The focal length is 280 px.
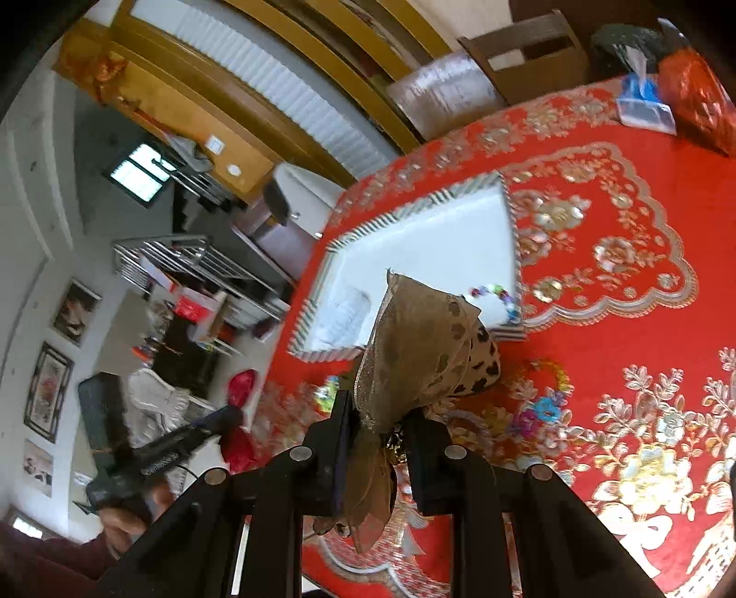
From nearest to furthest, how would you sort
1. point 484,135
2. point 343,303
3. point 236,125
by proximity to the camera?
point 343,303 → point 484,135 → point 236,125

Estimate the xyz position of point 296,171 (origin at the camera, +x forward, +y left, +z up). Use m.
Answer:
(0.869, 0.260, 0.545)

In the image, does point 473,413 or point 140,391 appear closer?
point 473,413

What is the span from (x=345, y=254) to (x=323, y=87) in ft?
3.019

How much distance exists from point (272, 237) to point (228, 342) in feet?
7.634

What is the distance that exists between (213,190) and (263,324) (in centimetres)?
204.8

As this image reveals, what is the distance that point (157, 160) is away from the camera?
101.94 inches

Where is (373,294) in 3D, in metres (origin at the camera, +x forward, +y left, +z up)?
(0.398, -0.004, 0.045)

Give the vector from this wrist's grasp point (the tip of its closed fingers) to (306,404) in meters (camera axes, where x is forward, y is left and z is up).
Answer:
(0.257, 0.093, -0.073)

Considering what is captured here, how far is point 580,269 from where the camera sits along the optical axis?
0.694 ft

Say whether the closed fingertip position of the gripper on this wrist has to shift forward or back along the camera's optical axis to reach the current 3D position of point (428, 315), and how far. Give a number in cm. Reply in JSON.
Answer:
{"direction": "back", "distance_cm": 2.9}

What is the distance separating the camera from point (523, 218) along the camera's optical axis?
0.934 ft

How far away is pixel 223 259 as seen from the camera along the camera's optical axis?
2.060 meters

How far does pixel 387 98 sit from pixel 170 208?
166.44 inches

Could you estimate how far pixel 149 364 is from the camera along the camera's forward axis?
2666 mm

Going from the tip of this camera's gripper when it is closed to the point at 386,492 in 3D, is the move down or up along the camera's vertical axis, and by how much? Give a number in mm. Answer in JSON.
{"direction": "down", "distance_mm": 31}

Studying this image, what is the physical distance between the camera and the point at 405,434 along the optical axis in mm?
87

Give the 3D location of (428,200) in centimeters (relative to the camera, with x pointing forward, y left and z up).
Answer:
(37.1, -8.1, 18.0)

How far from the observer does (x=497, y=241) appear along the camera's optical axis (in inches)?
11.59

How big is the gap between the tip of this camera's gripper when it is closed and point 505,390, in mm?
144

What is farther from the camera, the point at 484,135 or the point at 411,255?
the point at 484,135

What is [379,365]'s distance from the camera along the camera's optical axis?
0.326 ft

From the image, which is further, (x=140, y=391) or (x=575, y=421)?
(x=140, y=391)

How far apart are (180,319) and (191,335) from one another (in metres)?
0.246

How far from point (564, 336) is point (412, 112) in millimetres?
988

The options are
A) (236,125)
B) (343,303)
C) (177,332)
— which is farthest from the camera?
(177,332)

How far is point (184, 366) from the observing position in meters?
2.792
